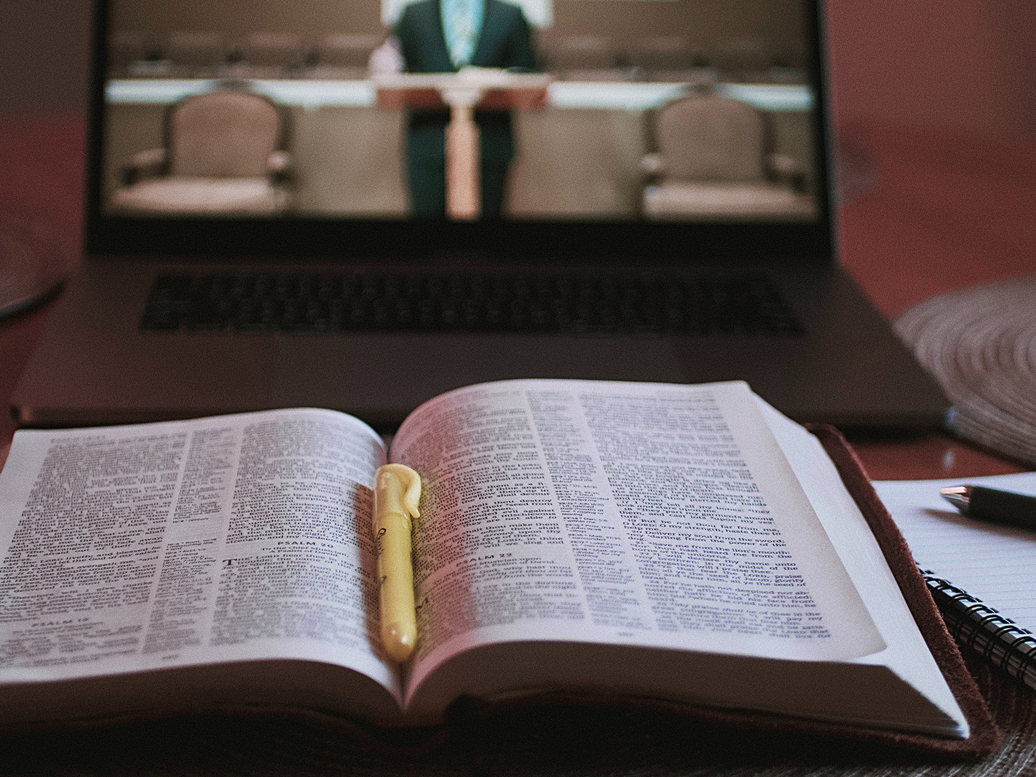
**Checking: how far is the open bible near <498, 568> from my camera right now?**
33.9 cm.

